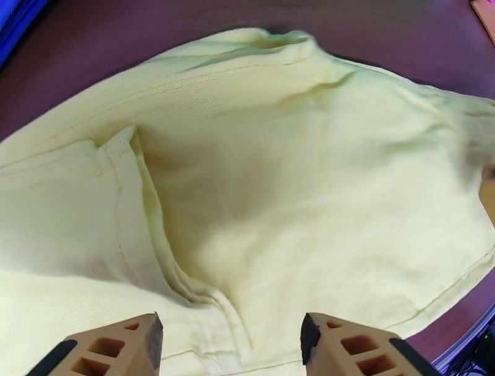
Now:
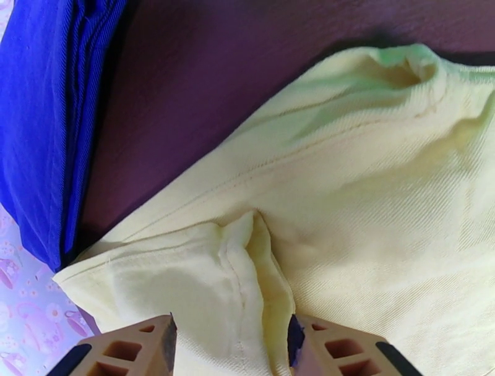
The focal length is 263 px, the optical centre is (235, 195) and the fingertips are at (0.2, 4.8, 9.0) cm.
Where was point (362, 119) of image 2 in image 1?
[245, 63]
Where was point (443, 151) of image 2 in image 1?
[304, 97]
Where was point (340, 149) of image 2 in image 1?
[222, 82]
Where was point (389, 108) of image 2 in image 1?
[267, 55]
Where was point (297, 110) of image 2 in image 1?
[194, 56]
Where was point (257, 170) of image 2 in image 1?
[148, 91]
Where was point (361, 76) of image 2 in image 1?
[249, 45]
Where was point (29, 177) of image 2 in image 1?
out of view
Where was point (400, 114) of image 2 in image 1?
[274, 61]
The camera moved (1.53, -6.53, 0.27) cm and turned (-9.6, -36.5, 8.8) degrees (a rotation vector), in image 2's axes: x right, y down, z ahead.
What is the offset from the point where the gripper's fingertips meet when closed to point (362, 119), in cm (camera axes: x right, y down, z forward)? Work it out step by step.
In image 1: (245, 63)
Lens distortion: small
Without the rotation = (245, 63) rotated by (9.6, 36.5, -8.8) degrees = (423, -61)
Disparity in y = -61 - 119 = -180 px
Pixels from centre = -61 - 195 = -256 px
Depth = (focal length × move down - pixels from centre × move ahead) / disparity = (263 × (-6.53) - (-256) × 0.27) / (-180) = (-1717.39 - (-69.12)) / (-180) = -1648.27 / (-180) = 9.2 cm
Right of the camera ≈ 5.1 cm
Down from the camera ≈ -3.0 cm
Offset = (right, down, depth) - fingertips = (5.1, -3.0, 9.2) - (0.2, 4.8, 9.0) = (4.9, -7.8, 0.2) cm
Between the fingers? no
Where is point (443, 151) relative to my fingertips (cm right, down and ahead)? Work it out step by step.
In image 1: (304, 97)
Lens distortion: small
Without the rotation = (304, 97) rotated by (9.6, 36.5, -8.8) degrees = (551, -66)
Disparity in y = -66 - 151 = -217 px
Pixels from centre = -66 - 195 = -261 px
Depth = (focal length × move down - pixels from centre × move ahead) / disparity = (263 × (-6.53) - (-261) × 0.27) / (-217) = (-1717.39 - (-70.47)) / (-217) = -1646.92 / (-217) = 7.6 cm
Right of the camera ≈ 8.3 cm
Down from the camera ≈ -1.7 cm
Offset = (right, down, depth) - fingertips = (8.3, -1.7, 7.6) - (0.2, 4.8, 9.0) = (8.1, -6.5, -1.4) cm
Between the fingers? no
